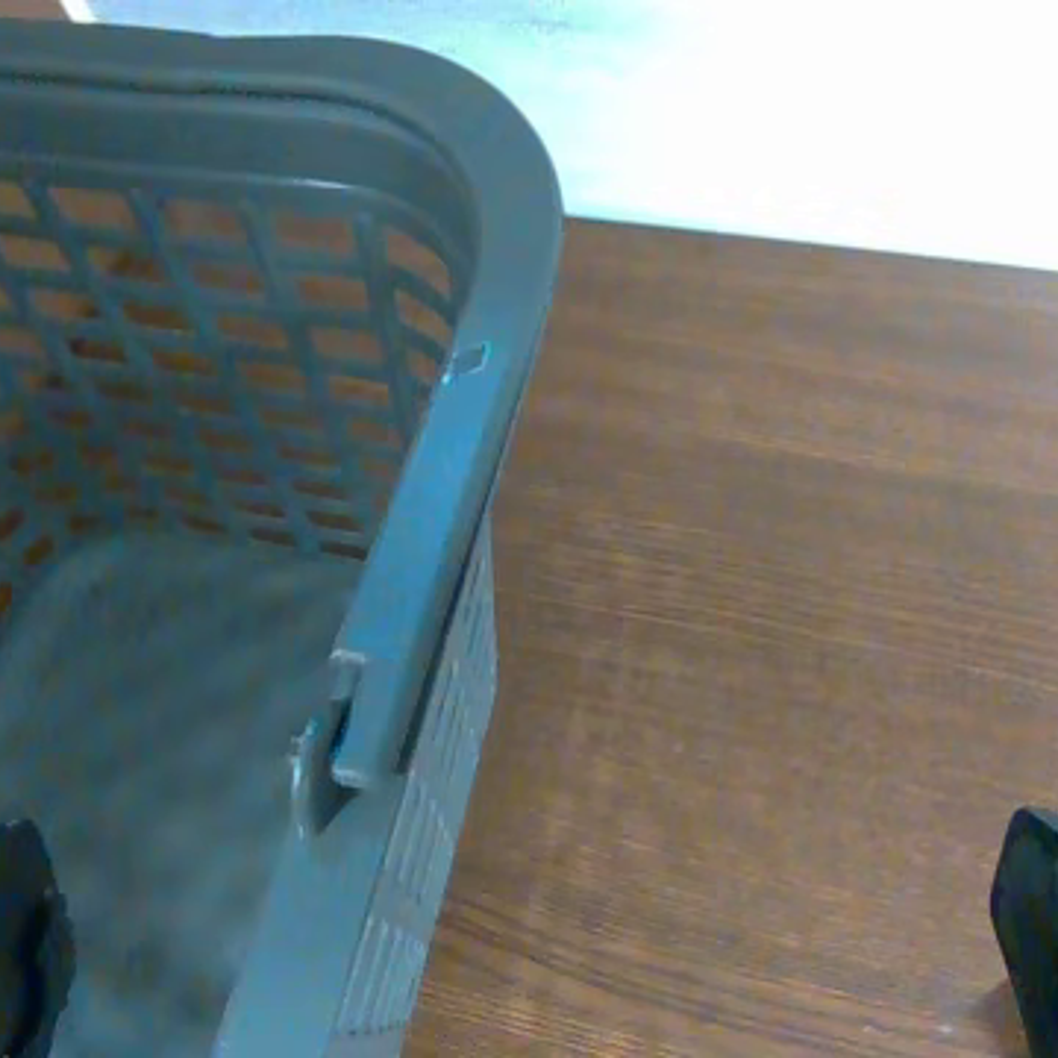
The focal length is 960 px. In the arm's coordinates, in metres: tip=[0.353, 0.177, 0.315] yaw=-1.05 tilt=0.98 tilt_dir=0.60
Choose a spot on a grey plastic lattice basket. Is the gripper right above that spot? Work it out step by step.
Grey plastic lattice basket: at (54, 289)
Where the gripper would land: (618, 1023)
Gap right in the picture: about -0.174 m
Gap up in the picture: about 0.208 m
Picture right, in the arm's axes = (cos(yaw), sin(yaw)) = (cos(-1.05), sin(-1.05)) = (0.498, -0.867)
Picture up, in the arm's axes = (-sin(yaw), cos(yaw)) = (0.867, 0.498)
Move = gap right * picture right + gap up * picture up = -0.174 * (0.498, -0.867) + 0.208 * (0.867, 0.498) = (0.094, 0.254) m
Goal = tip + move = (0.353, 0.177) + (0.094, 0.254) = (0.447, 0.431) m
Distance to move = sqrt(0.094^2 + 0.254^2) = 0.271 m
Lined up (within 0.02 m)? 0.271 >= 0.02, so no
